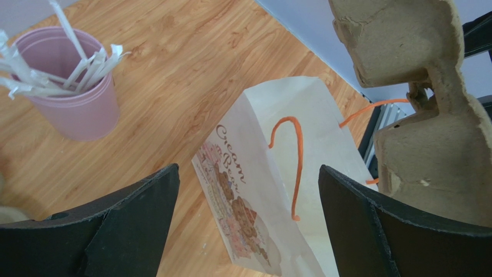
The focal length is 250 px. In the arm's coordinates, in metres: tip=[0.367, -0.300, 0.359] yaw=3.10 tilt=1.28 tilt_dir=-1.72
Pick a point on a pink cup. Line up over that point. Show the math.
Pink cup: pixel (82, 114)
Where the gripper would land: (182, 218)
Error right in the image: about -0.161 m
Error up in the image: about 0.120 m
Image right, in the arm's axes = (cos(yaw), sin(yaw)) = (cos(3.10), sin(3.10)) = (-0.999, 0.042)
Image up, in the arm's axes = (-sin(yaw), cos(yaw)) = (-0.042, -0.999)
Move = error right * image right + error up * image up = -0.161 * (-0.999, 0.042) + 0.120 * (-0.042, -0.999) = (0.156, -0.127) m
Target = tip + move = (0.367, -0.300) + (0.156, -0.127) = (0.523, -0.427) m
Length of the move = sqrt(0.156^2 + (-0.127)^2) = 0.201 m
Lined up before moving (within 0.02 m)? 0.201 >= 0.02, so no
